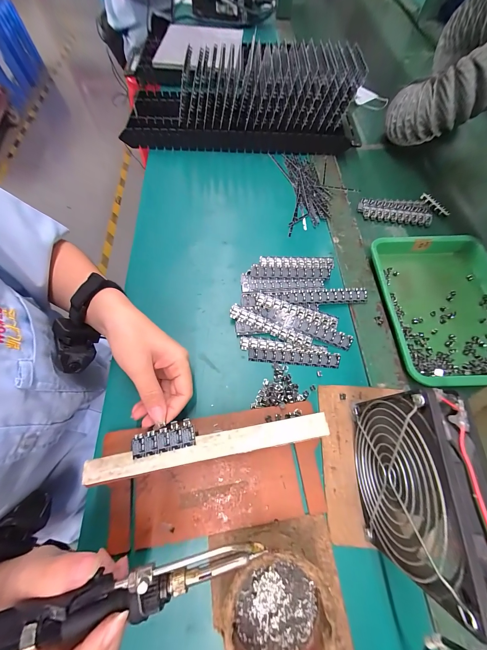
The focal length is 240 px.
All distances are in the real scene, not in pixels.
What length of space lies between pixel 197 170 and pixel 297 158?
0.191 meters

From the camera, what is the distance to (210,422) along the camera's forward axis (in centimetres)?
24.7

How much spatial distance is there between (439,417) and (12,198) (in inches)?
16.65

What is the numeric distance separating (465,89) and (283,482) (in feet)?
1.991

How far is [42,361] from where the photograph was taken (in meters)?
0.221

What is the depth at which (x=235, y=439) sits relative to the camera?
21.6 centimetres

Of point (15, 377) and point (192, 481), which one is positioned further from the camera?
point (192, 481)

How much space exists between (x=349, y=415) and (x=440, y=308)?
204 mm

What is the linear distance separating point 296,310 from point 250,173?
299 millimetres

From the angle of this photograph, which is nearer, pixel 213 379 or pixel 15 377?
pixel 15 377

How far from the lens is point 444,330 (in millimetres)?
310

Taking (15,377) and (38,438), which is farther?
(38,438)

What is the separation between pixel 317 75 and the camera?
37.4cm

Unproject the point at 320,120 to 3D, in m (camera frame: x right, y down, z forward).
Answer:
(0.140, -0.375, 0.432)

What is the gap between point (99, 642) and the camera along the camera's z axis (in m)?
0.129

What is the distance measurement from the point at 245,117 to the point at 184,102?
0.108 m

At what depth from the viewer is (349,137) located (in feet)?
1.465

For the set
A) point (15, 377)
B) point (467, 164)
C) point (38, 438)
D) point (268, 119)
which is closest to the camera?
point (15, 377)

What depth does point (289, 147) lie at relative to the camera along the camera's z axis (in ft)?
1.453

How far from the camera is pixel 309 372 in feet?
0.926

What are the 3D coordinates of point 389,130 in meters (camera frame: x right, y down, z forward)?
(0.275, -0.368, 0.444)

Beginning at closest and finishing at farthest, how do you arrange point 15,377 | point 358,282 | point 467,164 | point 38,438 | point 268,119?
point 15,377
point 38,438
point 358,282
point 268,119
point 467,164

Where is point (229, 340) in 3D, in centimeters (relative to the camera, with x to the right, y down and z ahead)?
(-1.8, 2.0, 29.7)
